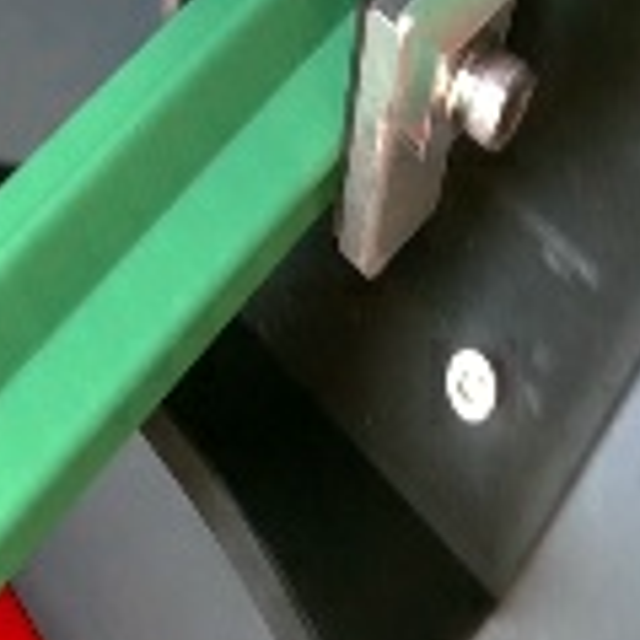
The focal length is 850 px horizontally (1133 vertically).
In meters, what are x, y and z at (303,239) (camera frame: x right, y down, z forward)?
(-0.004, -0.014, 0.190)

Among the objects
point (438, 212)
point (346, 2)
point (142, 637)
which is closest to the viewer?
point (346, 2)

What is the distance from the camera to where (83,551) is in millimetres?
230

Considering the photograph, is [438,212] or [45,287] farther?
[438,212]

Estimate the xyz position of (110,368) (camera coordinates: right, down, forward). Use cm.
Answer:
(-3.1, 0.5, 12.4)

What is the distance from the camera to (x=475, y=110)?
0.400ft

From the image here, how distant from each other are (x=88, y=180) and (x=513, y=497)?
0.316ft

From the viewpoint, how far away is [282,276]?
0.634 ft

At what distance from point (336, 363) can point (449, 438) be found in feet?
0.091

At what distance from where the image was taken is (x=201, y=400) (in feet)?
0.513

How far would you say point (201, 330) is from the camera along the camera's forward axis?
132mm

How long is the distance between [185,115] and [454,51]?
4.3cm

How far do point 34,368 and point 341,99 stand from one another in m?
0.061

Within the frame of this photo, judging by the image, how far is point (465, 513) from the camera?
0.175 m

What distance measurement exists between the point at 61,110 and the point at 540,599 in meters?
0.157

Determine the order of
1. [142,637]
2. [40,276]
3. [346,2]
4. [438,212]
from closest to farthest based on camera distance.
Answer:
[40,276], [346,2], [438,212], [142,637]

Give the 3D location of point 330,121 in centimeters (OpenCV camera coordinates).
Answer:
(0.2, -2.5, 14.3)

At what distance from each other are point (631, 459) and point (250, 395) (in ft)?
0.245

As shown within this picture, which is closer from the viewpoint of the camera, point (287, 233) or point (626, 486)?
point (287, 233)

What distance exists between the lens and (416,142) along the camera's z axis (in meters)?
0.130

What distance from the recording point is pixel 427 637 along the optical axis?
14.6 cm

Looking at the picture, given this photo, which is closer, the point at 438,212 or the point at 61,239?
the point at 61,239

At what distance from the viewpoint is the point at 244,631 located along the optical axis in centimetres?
20.8
